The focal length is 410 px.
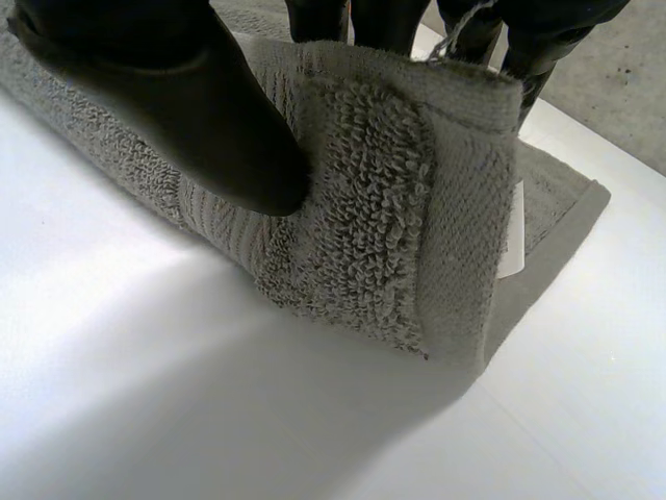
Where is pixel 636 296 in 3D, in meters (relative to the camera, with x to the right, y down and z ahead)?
(0.256, 0.042, 0.339)

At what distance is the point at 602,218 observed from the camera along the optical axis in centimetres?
39.1

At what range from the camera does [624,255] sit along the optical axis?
0.366m

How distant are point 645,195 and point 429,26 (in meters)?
0.412

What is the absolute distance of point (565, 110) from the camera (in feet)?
1.885

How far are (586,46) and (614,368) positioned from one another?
0.452 m

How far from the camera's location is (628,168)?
501 mm

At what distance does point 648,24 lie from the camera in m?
0.492

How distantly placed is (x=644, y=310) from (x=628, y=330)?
35 mm

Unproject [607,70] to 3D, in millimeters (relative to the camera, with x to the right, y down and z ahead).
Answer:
(364, -231, 531)

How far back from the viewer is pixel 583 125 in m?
0.561

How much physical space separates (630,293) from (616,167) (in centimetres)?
22.7

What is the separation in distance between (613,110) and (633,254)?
0.892ft

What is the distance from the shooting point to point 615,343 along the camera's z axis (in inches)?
11.93

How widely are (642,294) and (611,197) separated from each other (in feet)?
0.411

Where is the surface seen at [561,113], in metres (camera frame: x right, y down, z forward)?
(0.325, -0.187, 0.570)

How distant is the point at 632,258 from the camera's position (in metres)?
0.366

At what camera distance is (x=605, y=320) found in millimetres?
313
